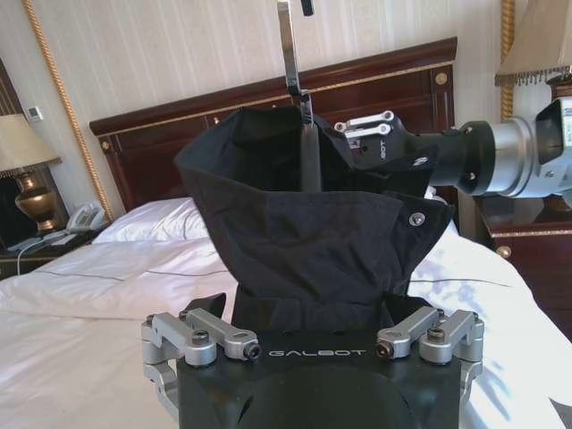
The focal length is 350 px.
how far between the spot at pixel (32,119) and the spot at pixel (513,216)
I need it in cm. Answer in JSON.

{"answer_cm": 274}

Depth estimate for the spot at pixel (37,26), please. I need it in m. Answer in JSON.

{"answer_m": 2.00}

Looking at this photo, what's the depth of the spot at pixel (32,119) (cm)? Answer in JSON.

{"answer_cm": 228}

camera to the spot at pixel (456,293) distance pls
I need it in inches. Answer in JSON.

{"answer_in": 30}

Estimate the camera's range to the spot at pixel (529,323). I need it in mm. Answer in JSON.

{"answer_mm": 698}

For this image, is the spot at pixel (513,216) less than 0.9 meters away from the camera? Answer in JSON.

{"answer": false}

